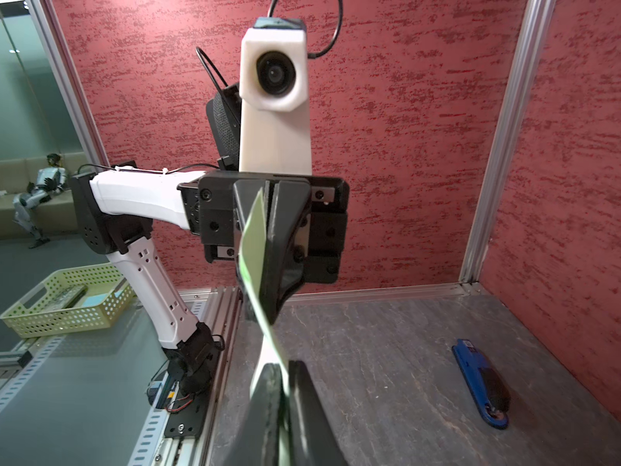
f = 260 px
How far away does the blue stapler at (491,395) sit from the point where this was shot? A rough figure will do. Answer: 0.46 m
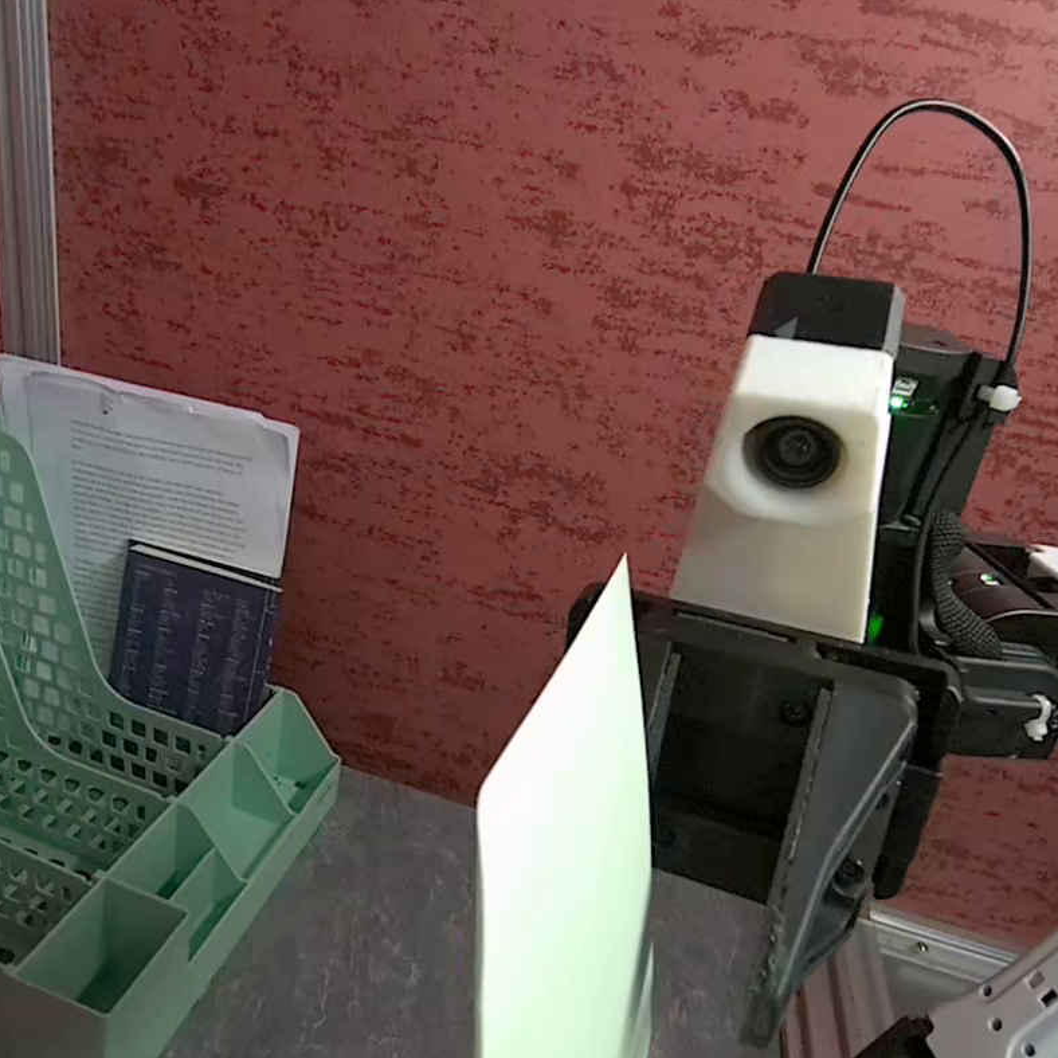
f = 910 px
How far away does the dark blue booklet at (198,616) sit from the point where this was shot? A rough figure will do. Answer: 0.74 m
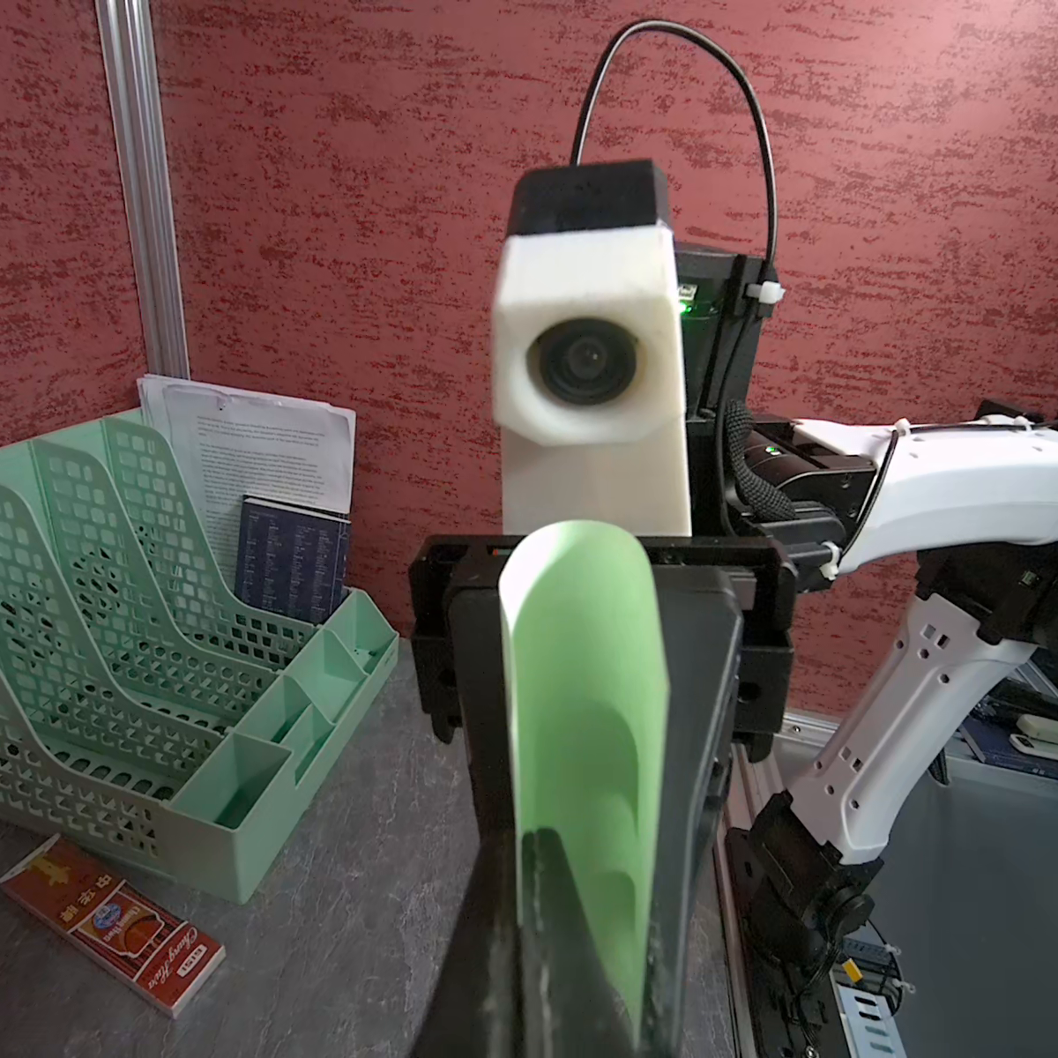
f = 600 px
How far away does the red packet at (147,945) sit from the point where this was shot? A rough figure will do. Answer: 0.46 m
